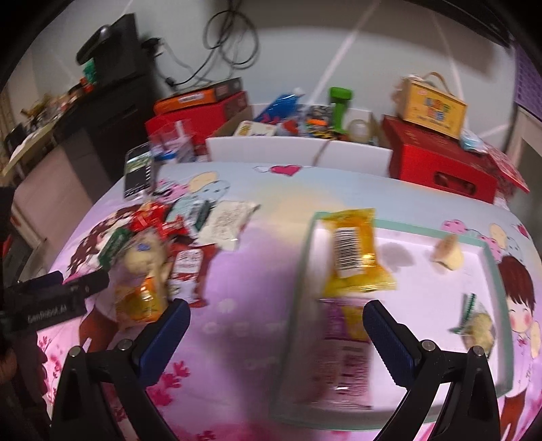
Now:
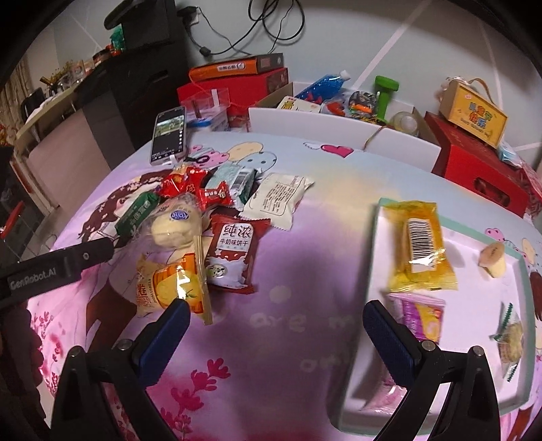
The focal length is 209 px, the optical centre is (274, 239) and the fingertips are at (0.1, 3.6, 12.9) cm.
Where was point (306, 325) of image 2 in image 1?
[249, 331]
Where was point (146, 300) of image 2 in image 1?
[124, 318]
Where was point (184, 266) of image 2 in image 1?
[147, 287]
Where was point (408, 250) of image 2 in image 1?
[336, 257]
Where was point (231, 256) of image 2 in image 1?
[185, 277]
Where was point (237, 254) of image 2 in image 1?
[189, 275]
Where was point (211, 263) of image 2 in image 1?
[169, 284]
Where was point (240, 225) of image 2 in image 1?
[192, 251]
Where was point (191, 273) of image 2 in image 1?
[152, 293]
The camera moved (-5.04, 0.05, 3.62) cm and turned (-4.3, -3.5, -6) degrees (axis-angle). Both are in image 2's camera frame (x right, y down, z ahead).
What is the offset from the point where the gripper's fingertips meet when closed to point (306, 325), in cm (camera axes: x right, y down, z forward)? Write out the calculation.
Match in image 1: (249, 331)
Lens distortion: too large to triangulate
Depth by eye ~ 17.0 cm
Right of the camera ~ 2.8 cm
Down from the camera ~ 7.5 cm
Offset = (right, down, depth) - fingertips = (2.8, 7.5, 17.0) - (0.1, 3.6, 12.9) = (2.7, 3.9, 4.1) cm
If I closed now, would that point be between the fingertips? no
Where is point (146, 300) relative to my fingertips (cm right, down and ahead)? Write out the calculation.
Match in image 1: (124, 318)
Lens distortion: too large to triangulate
Depth by eye ~ 15.5 cm
Right of the camera ~ -11.4 cm
Down from the camera ~ 5.4 cm
Offset = (right, down, depth) - fingertips = (-11.4, 5.4, 15.5) - (0.1, 3.6, 12.9) = (-11.5, 1.8, 2.6) cm
If I closed now, would that point be between the fingertips? no
